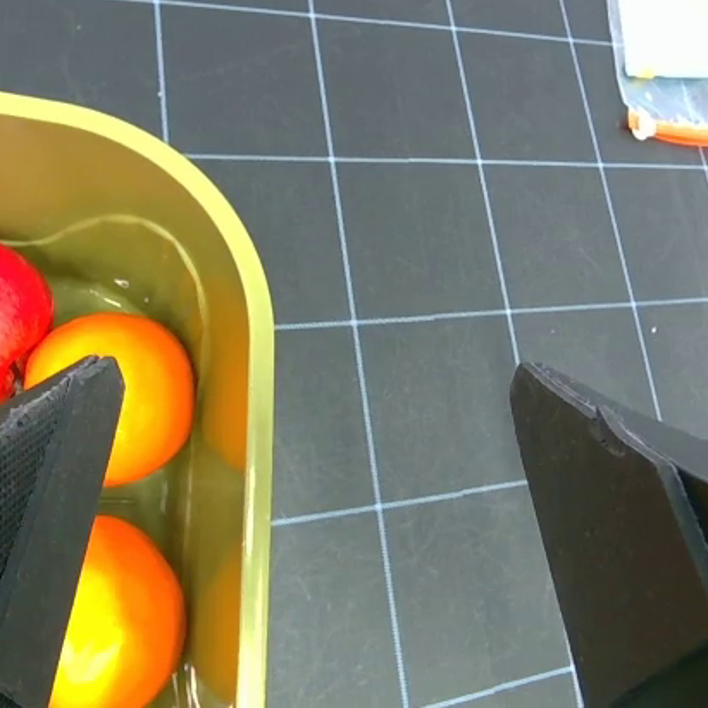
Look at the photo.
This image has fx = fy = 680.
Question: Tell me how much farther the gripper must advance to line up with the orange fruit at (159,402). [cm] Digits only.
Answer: 6.0

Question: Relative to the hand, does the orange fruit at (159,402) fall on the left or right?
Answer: left

